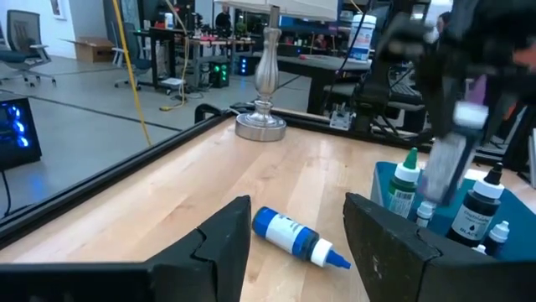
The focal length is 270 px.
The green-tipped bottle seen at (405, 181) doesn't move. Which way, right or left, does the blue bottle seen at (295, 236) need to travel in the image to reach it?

Right.

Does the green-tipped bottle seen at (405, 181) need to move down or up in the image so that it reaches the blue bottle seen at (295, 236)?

Down.

